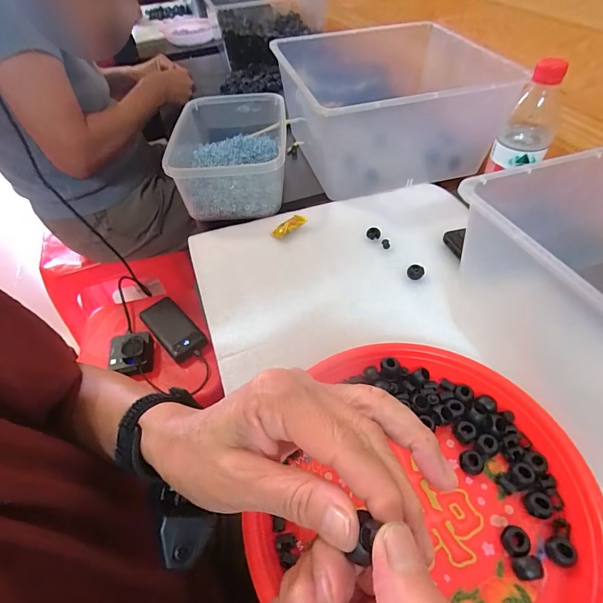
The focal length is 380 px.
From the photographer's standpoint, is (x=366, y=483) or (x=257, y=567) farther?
(x=257, y=567)

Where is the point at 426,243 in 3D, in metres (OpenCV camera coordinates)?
(0.156, -0.072, 0.466)

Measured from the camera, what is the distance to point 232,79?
0.85m

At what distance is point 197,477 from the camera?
170mm

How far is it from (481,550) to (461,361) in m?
0.14

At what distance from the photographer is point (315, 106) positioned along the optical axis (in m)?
0.45

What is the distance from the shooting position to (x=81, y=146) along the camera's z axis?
659mm

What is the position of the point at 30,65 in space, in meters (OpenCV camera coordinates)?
(-0.408, -0.356, 0.565)

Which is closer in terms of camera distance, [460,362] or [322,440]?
[322,440]

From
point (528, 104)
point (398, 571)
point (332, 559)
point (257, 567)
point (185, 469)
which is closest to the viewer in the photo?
point (398, 571)

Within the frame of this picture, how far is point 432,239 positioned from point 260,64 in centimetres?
64.6

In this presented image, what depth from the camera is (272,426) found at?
166 millimetres

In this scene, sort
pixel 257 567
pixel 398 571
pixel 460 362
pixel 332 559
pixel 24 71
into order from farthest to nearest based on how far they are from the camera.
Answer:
1. pixel 24 71
2. pixel 460 362
3. pixel 257 567
4. pixel 332 559
5. pixel 398 571

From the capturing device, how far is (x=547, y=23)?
48.5cm

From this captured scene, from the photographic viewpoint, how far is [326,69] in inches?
29.75

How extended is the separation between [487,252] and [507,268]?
0.03 meters

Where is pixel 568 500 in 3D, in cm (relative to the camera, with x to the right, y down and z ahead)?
(19.2, 14.3, 27.0)

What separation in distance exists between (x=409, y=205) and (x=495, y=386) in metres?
0.30

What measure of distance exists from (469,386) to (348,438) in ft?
0.71

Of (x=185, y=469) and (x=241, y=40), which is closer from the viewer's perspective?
(x=185, y=469)

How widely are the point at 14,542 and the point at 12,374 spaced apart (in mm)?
97

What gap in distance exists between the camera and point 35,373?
252 millimetres

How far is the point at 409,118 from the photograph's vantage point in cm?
60.6
